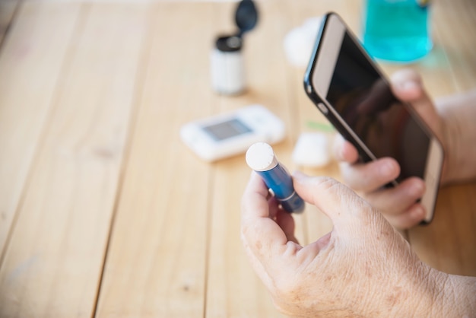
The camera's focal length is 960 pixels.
how wide the white cap on lancet pen seen at <261, 157> is in centimeters? Number only.
1.7

How wide does the white bottle seen at <227, 65> measure in centimeters? Number only.
2.7

will need to grip the blue lancing device seen at <274, 176>, how wide is it
Give it in centimeters. Number only.
1.4

Can you estimate how far the black smartphone seen at <369, 108> is from the blue lancing device seen at <274, 176> in centimeters? Number only.
13.5

